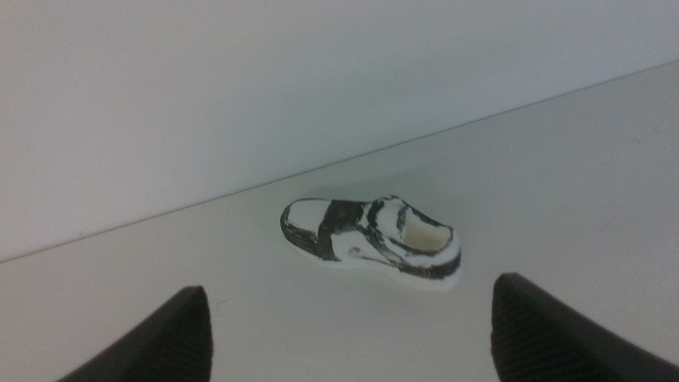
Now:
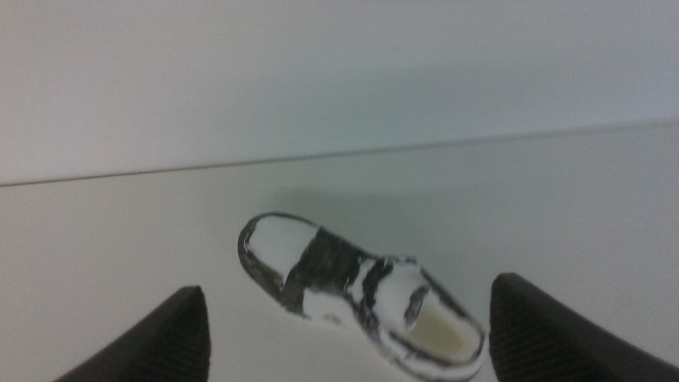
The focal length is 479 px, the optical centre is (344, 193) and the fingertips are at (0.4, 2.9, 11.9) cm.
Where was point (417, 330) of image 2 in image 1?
[408, 238]
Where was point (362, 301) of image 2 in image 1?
[368, 225]
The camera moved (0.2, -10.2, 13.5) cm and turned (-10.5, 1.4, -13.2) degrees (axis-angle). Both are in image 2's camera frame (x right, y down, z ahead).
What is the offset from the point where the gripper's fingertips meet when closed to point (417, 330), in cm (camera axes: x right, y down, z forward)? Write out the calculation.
Same point in image 1: (408, 238)
Lens distortion: small
With the camera's turn undone = (408, 238) rotated by (10.5, -1.4, 13.2) degrees = (394, 163)
Shift in y = 163 − 330 = -167 px
Pixels from centre = 163 − 193 = -30 px
Depth = (focal length × move down − pixels from centre × move ahead) ÷ shift = (479 × (-10.2) − (-30) × 13.5) ÷ (-167) = (-4885.8 − (-405)) ÷ (-167) = -4480.8 ÷ (-167) = 26.8 cm
Right of the camera = (x − centre x) × depth ÷ focal length = (417 − 344) × 26.8 ÷ 479 = 4.1 cm
Down from the camera = (y − centre y) × depth ÷ focal length = (330 − 193) × 26.8 ÷ 479 = 7.7 cm
Offset = (right, down, depth) − fingertips = (4.1, 7.7, 26.8) − (0.4, 2.9, 11.9) = (3.7, 4.8, 14.9) cm
Between the fingers? no
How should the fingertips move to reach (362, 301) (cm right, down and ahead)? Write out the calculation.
Same point in image 1: (368, 225)
Lens distortion: small
With the camera's turn undone = (368, 225) rotated by (10.5, -1.4, 13.2) degrees = (359, 141)
Shift in y = 141 − 301 = -160 px
Pixels from centre = 141 − 193 = -52 px
Depth = (focal length × move down − pixels from centre × move ahead) ÷ shift = (479 × (-10.2) − (-52) × 13.5) ÷ (-160) = (-4885.8 − (-702)) ÷ (-160) = -4183.8 ÷ (-160) = 26.1 cm
Right of the camera = (x − centre x) × depth ÷ focal length = (362 − 344) × 26.1 ÷ 479 = 1.0 cm
Down from the camera = (y − centre y) × depth ÷ focal length = (301 − 193) × 26.1 ÷ 479 = 5.9 cm
Offset = (right, down, depth) − fingertips = (1.0, 5.9, 26.1) − (0.4, 2.9, 11.9) = (0.6, 3.0, 14.2) cm
Between the fingers? no
